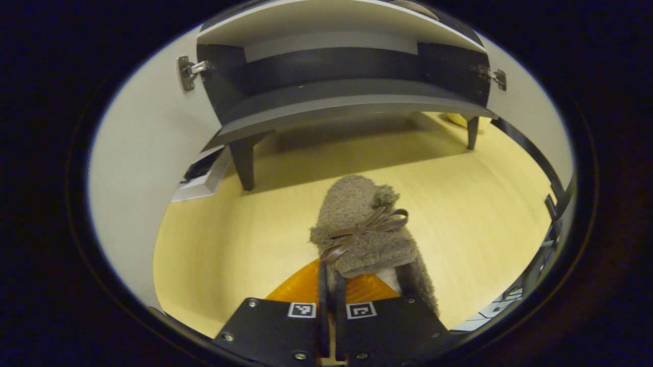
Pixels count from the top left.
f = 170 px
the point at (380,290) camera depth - 7cm.
